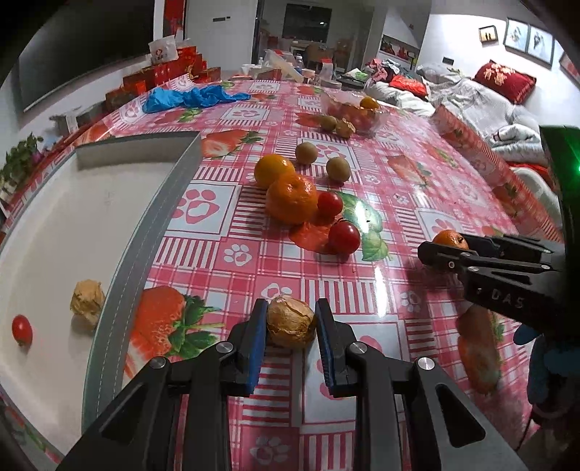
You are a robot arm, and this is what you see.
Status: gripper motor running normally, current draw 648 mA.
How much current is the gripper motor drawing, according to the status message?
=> The gripper motor is drawing 648 mA.
What is the depth value of the point at (180, 187)?
=> The camera is separated from the point at (180, 187) by 17.3 cm.
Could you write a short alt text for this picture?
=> A gripper's view of a long table with a red and white patterned cloth and small round items scattered across it.
Would you say the white tray near (120, 290) lies more than 4.2 cm from where the camera is? Write 1 for yes and 0 for no.
=> 1
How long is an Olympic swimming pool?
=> An Olympic swimming pool is 50 metres long.
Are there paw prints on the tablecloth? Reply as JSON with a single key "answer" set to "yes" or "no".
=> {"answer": "yes"}
Which one is farther, camera-wise: the point at (246, 129) or the point at (125, 376)?
=> Of the point at (246, 129) and the point at (125, 376), the more remote from the camera is the point at (246, 129).
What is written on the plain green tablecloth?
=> The tablecloth isn't plain green; it's red and white patterned.
How far away from the viewer does the point at (353, 315) sit?
=> Seen from the camera, the point at (353, 315) lies at a depth of 13.6 cm.
